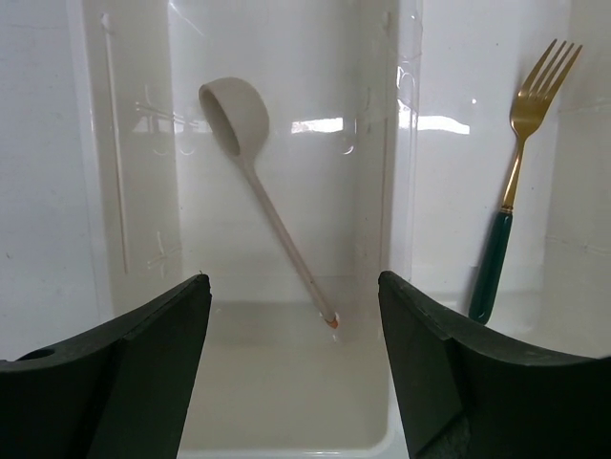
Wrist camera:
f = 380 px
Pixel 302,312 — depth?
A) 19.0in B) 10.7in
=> B)
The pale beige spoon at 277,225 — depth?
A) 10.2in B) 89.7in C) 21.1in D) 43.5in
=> A)
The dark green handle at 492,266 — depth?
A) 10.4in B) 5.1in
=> A)
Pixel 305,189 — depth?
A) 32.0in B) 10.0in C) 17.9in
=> B)
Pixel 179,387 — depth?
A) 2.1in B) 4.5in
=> B)
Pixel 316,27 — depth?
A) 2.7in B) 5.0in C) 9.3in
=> C)
